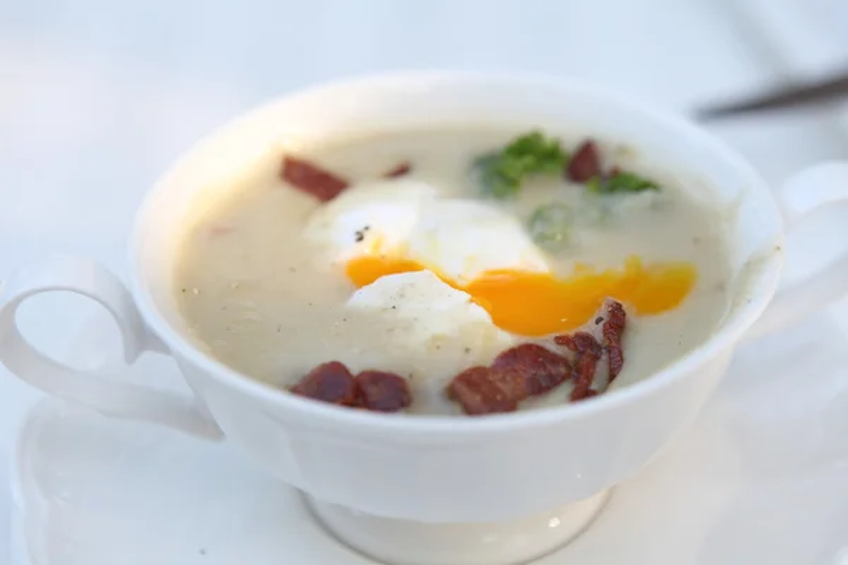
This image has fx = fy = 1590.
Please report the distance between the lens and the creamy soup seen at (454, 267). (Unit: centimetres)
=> 29.6 centimetres
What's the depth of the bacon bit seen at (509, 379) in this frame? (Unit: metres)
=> 0.264 metres
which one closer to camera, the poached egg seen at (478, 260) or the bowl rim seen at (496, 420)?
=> the bowl rim
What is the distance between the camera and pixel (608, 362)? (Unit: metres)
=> 0.271 metres
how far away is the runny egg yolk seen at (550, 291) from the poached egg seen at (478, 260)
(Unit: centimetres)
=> 1.5 centimetres
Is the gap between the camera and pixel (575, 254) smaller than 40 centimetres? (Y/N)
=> Y
